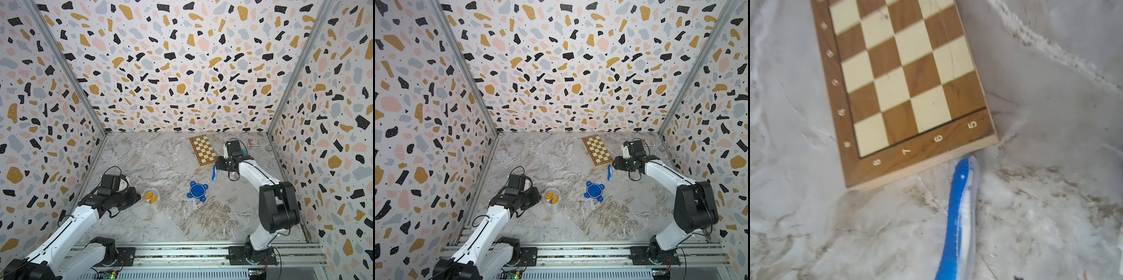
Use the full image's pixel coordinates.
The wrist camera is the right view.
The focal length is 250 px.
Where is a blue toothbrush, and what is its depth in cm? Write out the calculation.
Location: (956, 233)
Edges: (945, 233), (976, 239)
Apparent size = sqrt((976 - 945)^2 + (239 - 233)^2) = 32 px
Actual size: about 2.2 cm
Distance = focal length * actual size / apparent size = 250 * 2.2 / 32 = 17.2 cm
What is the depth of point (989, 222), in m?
0.19
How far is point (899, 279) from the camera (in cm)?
20.6
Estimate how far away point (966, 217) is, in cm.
18.2
